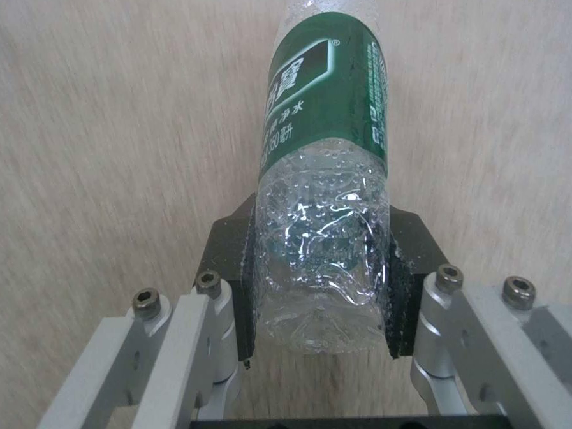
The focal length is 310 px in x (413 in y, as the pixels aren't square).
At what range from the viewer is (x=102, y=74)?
0.658ft

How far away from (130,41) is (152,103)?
0.054 m

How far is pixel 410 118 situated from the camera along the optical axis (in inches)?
8.82

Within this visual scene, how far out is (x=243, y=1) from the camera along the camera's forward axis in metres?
0.247

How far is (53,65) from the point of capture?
0.198 meters

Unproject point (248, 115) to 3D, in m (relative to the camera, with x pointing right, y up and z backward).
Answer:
(-0.025, 0.049, -0.204)

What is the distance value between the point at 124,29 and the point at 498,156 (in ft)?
0.918

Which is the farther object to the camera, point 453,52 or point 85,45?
point 453,52

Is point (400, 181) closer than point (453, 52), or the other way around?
point (400, 181)

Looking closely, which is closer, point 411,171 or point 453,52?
point 411,171

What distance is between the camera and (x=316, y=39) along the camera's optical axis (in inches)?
5.15

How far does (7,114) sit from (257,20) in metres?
0.170

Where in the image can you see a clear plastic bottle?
(325,172)

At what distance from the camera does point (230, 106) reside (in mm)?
203

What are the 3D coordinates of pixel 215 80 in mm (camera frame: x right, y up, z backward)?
(-48, 68, -211)

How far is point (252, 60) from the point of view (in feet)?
0.742

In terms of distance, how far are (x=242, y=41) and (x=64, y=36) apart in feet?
0.401

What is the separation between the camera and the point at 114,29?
22.3 cm
